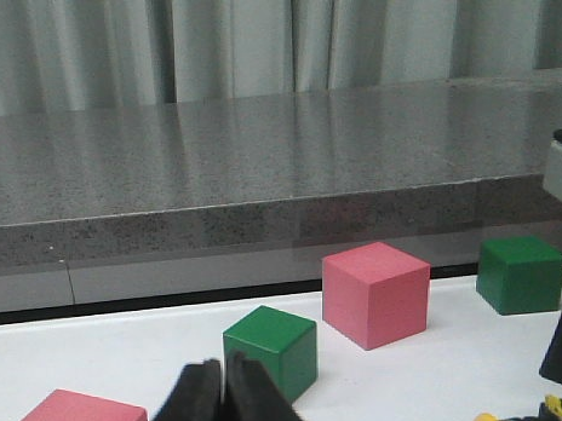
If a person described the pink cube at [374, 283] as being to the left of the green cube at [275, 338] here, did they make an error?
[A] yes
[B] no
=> A
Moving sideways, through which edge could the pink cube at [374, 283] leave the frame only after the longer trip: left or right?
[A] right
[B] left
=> B
